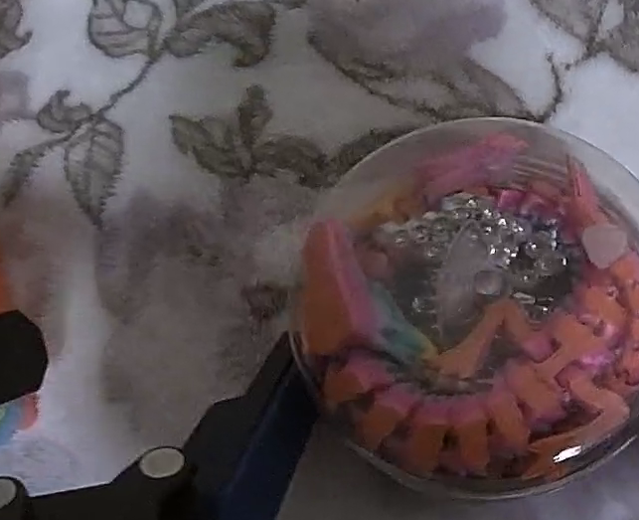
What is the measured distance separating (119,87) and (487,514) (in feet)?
0.508

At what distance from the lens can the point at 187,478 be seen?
83 millimetres

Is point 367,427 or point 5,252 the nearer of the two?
point 367,427

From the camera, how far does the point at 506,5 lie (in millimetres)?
155

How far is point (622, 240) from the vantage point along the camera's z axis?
0.097 m

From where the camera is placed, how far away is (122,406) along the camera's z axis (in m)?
0.139

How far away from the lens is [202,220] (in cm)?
15.2

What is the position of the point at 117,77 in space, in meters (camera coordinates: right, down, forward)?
(-0.067, -0.055, 0.183)

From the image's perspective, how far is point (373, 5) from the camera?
0.166 meters

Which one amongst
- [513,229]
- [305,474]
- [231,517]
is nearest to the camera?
[231,517]

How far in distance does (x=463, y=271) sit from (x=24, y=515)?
0.267 feet

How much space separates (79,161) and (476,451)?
0.135 meters

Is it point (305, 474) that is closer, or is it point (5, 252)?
point (305, 474)

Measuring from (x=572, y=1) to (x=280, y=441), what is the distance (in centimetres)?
13.8

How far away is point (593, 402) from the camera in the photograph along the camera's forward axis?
9.1 cm

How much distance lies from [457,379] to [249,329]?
0.187 feet

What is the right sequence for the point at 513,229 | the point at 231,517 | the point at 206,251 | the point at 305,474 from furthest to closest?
the point at 206,251 → the point at 305,474 → the point at 513,229 → the point at 231,517

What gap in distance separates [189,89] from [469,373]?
11.9 centimetres

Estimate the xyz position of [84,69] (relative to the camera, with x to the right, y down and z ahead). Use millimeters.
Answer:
(-82, -60, 189)

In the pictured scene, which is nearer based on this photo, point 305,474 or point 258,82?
point 305,474

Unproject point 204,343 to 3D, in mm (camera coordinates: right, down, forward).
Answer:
(-27, 19, 140)

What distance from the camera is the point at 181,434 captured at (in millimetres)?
133

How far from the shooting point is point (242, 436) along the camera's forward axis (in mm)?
92
